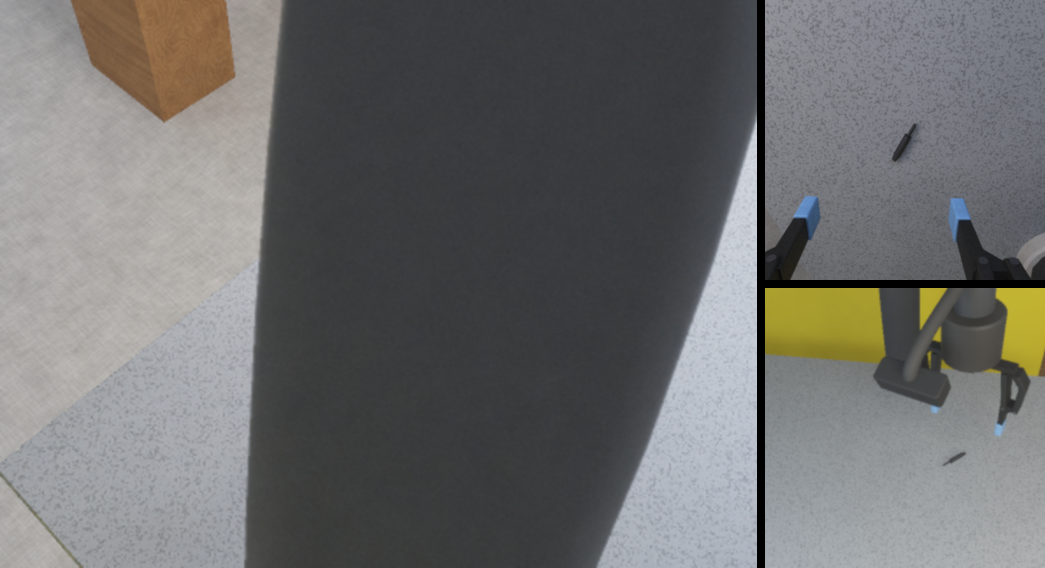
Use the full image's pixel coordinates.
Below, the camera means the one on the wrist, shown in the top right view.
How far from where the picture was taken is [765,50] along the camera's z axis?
234 mm

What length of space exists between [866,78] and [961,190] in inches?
6.12

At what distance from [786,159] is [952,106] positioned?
177mm

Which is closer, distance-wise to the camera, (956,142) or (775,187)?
(956,142)

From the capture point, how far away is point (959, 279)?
13.70 inches

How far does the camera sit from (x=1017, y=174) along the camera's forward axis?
0.935 feet

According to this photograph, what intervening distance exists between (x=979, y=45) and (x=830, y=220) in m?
0.243

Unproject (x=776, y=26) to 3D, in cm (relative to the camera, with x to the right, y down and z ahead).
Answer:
(-10.9, -9.6, 22.6)

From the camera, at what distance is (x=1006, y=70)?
242mm

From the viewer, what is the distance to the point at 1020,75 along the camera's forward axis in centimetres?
24.4

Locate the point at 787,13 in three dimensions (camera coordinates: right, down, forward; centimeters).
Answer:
(-9.8, -10.5, 22.3)

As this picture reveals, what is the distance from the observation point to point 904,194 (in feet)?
0.969

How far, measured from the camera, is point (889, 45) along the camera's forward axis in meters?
0.233

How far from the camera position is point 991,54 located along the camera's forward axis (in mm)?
236

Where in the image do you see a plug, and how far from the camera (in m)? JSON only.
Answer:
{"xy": [903, 144], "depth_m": 0.262}

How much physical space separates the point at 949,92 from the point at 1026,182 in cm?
13.3
